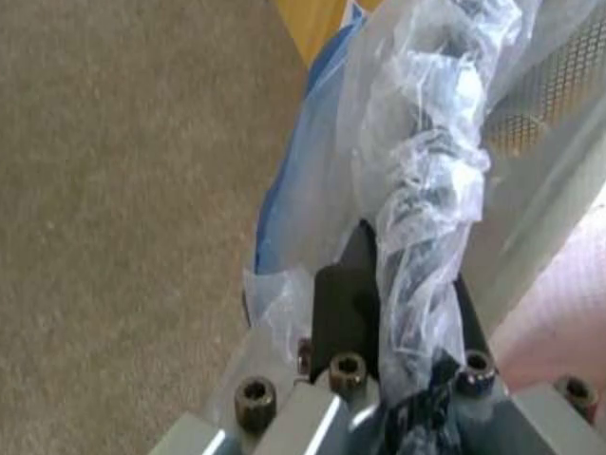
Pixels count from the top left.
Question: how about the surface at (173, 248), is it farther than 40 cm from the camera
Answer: Yes

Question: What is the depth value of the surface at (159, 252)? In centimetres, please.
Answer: 49.0

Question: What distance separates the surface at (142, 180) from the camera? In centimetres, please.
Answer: 51.6

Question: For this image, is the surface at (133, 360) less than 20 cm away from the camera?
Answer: No

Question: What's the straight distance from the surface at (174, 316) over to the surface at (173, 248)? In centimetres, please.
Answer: 5.8

